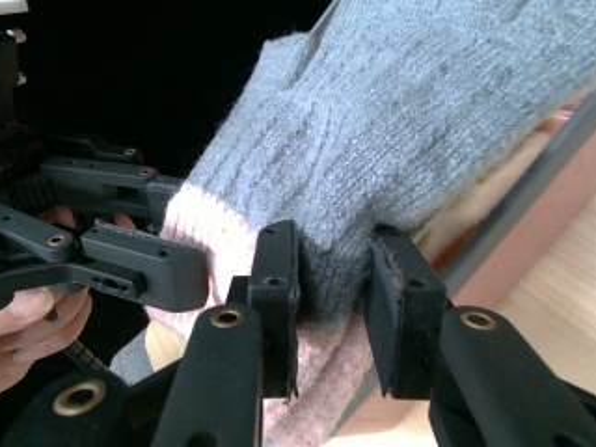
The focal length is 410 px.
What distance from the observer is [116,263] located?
0.418ft

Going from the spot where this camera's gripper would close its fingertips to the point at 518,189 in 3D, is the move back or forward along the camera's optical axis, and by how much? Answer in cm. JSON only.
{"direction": "forward", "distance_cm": 4.2}

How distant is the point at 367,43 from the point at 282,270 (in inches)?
3.06

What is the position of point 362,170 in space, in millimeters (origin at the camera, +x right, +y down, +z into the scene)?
(15, -12, 94)

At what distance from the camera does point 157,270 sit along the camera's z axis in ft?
0.41

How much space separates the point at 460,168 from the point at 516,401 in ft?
0.18

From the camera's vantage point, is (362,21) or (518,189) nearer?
(362,21)

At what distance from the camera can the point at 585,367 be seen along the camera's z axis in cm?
19.3

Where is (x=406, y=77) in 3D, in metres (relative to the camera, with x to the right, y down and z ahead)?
(0.027, -0.037, 0.102)

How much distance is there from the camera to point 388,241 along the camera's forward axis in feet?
0.29

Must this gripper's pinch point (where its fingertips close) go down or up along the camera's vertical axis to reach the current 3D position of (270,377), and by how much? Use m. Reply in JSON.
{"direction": "down", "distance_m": 0.022}

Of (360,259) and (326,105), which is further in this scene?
(326,105)

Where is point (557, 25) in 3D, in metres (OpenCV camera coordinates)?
(0.056, -0.043, 0.089)

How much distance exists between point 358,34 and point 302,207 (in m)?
0.06

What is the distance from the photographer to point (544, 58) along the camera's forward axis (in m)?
0.09

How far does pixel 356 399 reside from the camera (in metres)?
0.17

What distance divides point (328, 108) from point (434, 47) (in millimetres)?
30

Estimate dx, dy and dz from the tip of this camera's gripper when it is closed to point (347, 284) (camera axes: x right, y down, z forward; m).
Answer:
(0.005, 0.007, -0.019)

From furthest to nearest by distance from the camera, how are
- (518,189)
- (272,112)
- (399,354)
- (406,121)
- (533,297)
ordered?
(533,297) > (518,189) > (272,112) > (406,121) > (399,354)

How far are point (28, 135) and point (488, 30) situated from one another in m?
0.18

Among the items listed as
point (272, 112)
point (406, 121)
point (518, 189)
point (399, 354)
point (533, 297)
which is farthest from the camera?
point (533, 297)

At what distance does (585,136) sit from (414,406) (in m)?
0.16

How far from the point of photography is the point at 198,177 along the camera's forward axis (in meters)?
0.13

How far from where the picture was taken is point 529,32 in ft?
0.30

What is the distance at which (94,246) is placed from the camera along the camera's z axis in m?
0.13

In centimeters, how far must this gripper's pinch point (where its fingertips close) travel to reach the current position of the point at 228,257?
3.5

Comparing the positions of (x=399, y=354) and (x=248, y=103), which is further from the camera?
(x=248, y=103)
